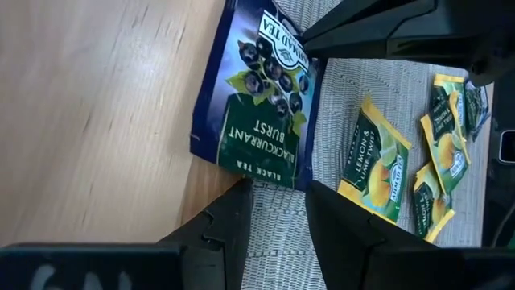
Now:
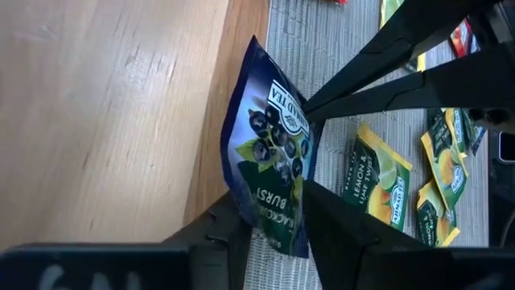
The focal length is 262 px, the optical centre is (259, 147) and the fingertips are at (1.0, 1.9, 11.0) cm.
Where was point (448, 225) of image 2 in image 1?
[444, 207]
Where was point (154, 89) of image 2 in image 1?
[161, 55]
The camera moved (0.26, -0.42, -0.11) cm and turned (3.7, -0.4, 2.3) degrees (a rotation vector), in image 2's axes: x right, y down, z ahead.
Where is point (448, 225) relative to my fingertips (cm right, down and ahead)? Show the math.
Match in image 1: (444, 207)
Lens distortion: small
Corrected for the turn = (444, 207) rotated by (-3.7, 0.4, -2.3) degrees = (452, 218)
Disparity in y = 218 - 225 = -7 px, too small to triangulate
Depth by eye ≈ 22.7 cm
Right of the camera ≈ 16.6 cm
Down from the camera ≈ 6.8 cm
From the fingertips = (right, down, depth) - fingertips = (16.6, 6.8, 22.7) - (1.0, 1.9, 11.0) = (15.6, 4.9, 11.7) cm
Between the fingers? no
